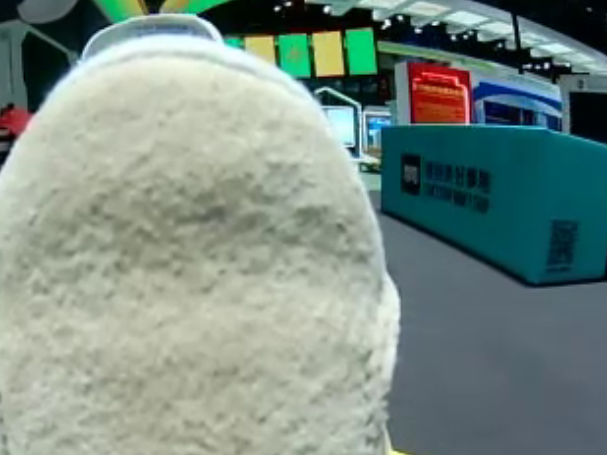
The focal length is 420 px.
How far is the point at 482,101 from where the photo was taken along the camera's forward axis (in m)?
6.816

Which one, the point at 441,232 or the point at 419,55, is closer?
the point at 441,232

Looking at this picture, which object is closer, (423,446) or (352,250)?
(352,250)

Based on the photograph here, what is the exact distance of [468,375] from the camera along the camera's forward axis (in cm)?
20.2

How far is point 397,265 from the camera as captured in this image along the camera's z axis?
15.49 inches

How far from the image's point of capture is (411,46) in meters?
7.314

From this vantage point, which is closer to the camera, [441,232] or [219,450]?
[219,450]

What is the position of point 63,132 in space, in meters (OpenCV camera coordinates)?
(-0.031, -0.014, 0.049)

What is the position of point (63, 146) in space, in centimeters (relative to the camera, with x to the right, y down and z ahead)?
(-3.1, -1.2, 4.9)

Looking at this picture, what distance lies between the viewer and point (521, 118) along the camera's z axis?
6716mm

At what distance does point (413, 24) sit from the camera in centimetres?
722.5

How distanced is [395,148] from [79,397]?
0.606m

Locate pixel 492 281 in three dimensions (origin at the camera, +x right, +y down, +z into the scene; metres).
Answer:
(0.177, 0.041, 0.357)

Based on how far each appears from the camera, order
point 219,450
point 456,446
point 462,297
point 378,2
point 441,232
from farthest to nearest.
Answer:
point 378,2 > point 441,232 > point 462,297 > point 456,446 > point 219,450

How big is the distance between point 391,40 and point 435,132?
779.4cm

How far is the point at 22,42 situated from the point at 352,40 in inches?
203.93

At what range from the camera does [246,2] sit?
6705mm

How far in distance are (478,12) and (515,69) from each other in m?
1.325

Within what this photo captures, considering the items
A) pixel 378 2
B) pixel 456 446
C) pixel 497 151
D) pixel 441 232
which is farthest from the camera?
pixel 378 2

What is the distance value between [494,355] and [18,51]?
541.8 cm

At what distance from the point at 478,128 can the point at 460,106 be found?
7.304m

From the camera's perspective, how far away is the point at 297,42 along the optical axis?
22.213 ft

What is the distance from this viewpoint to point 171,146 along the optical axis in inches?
2.03
